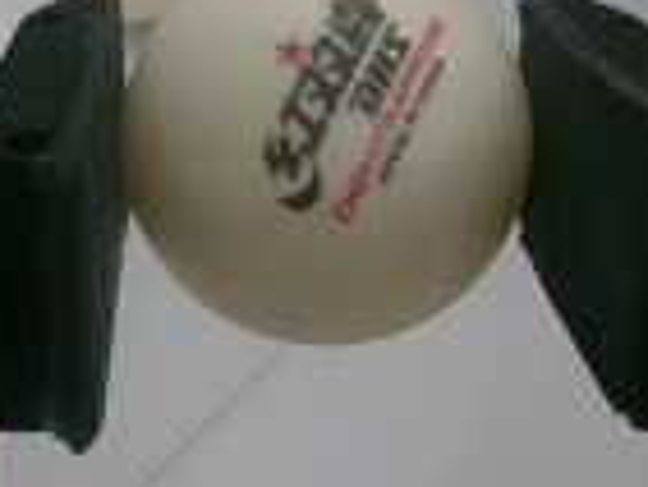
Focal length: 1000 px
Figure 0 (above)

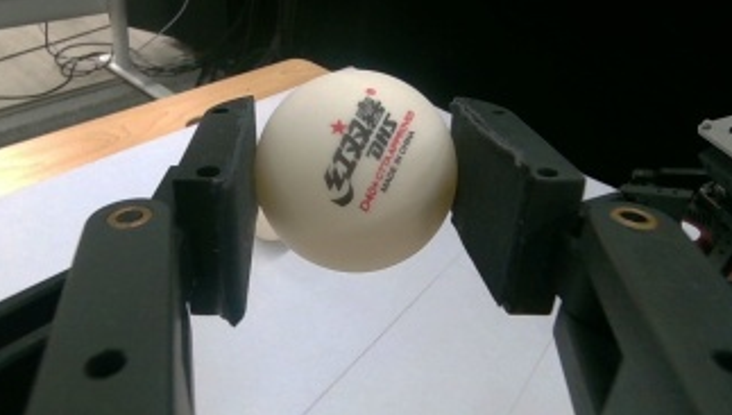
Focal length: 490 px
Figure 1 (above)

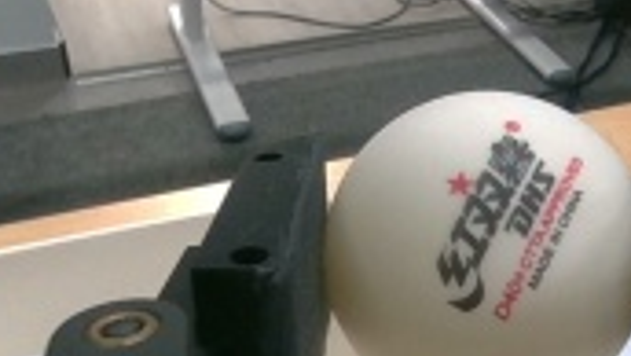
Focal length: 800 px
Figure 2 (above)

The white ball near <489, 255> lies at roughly ten centimetres from the camera.
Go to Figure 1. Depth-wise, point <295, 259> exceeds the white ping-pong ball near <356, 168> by twenty-nine centimetres.
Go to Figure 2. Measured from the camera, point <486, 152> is ten centimetres away.
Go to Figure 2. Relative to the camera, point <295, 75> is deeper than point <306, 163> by one hundred eighty centimetres.
